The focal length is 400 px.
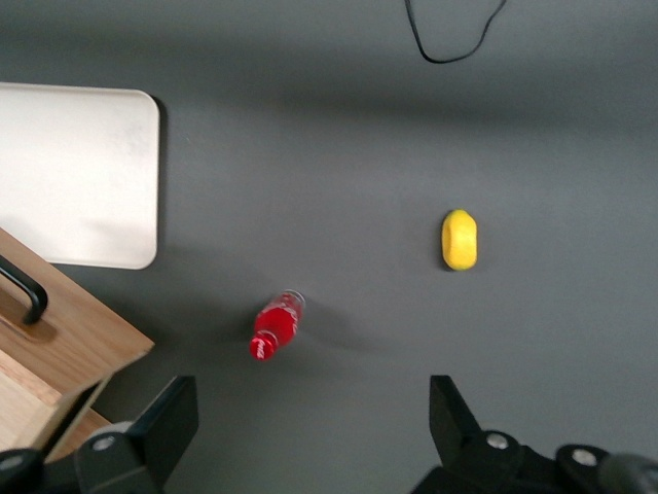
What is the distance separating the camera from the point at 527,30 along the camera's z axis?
1.842 ft

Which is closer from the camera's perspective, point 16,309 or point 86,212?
point 16,309

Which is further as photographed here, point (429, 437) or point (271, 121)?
point (429, 437)

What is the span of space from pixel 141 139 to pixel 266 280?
0.287 meters

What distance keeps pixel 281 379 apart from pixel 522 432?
15.46 inches

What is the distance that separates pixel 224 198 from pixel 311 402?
1.150 ft

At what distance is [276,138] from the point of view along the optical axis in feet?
1.942

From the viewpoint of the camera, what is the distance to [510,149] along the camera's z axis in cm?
58.0

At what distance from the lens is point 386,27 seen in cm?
56.9

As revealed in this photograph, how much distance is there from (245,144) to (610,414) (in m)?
0.702

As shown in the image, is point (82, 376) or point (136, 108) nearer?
point (82, 376)

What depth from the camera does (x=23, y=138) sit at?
60.7 centimetres

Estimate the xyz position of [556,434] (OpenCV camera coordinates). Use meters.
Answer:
(0.353, 0.297, 0.621)

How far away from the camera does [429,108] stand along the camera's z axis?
0.578 m

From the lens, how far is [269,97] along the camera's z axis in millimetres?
586

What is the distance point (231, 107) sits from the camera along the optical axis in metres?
0.590

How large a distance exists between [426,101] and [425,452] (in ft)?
1.791

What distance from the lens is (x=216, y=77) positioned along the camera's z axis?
586 mm

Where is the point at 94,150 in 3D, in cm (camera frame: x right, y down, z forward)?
(-36.9, -14.9, 60.5)

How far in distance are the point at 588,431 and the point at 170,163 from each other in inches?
30.50

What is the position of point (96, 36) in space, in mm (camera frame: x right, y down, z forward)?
(-355, -315, 586)
